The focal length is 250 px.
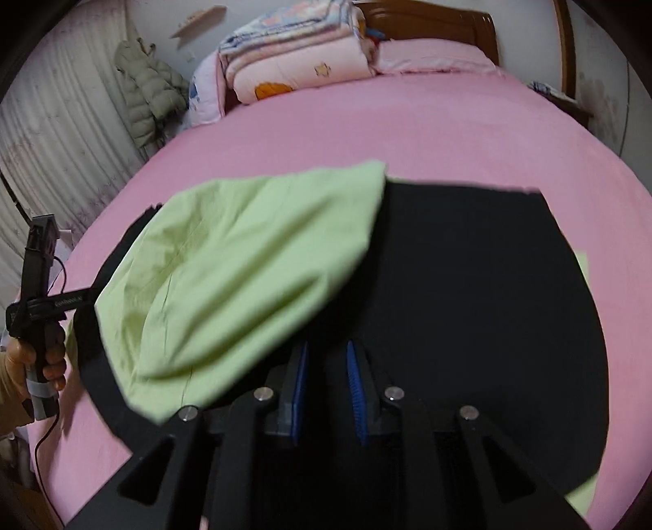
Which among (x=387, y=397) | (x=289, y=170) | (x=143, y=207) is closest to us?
(x=387, y=397)

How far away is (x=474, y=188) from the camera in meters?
0.177

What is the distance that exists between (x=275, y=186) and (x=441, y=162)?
0.232m

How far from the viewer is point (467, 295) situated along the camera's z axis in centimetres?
12.9

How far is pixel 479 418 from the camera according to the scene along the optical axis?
60 mm

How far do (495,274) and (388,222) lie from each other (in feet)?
0.278

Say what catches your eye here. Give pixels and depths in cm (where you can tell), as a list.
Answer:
- padded jacket (149, 94)
- green garment (244, 261): 14.0 cm
- wooden headboard (432, 24)

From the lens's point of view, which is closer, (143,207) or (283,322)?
(283,322)

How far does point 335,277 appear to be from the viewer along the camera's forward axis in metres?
0.128

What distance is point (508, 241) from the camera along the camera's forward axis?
0.141 meters

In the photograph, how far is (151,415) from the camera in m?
0.098

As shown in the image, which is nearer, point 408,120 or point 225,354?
point 225,354

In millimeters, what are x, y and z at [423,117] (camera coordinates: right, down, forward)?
(196, -330, 399)

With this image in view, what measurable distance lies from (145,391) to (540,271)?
0.258m

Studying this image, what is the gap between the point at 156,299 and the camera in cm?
14.1

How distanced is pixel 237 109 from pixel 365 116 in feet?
2.894

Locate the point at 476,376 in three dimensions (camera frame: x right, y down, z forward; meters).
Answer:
(0.075, 0.048, 0.103)

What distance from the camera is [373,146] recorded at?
34.4 cm
